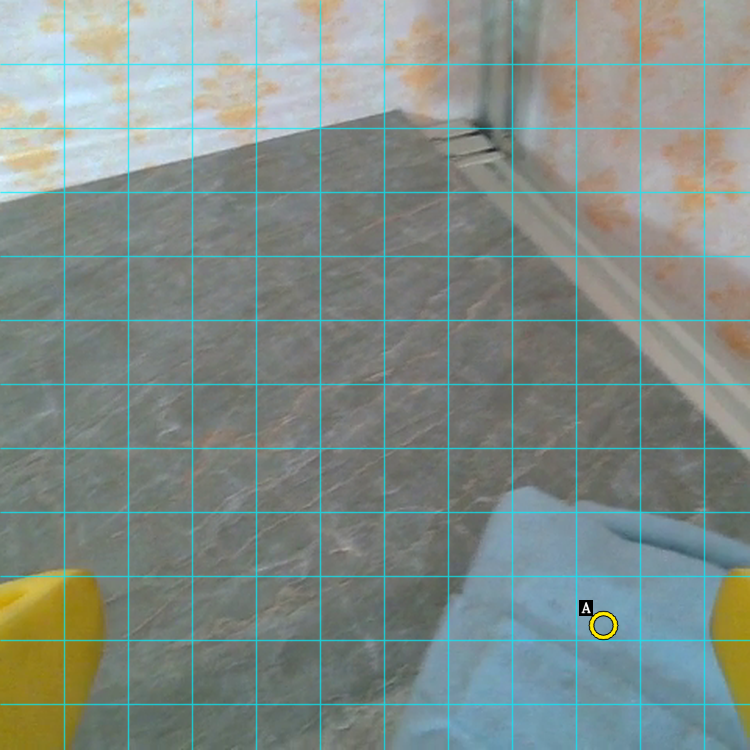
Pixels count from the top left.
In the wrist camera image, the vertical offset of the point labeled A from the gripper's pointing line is 6cm down.
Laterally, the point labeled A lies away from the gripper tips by 5cm right.
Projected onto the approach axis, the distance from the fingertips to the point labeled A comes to 5cm.
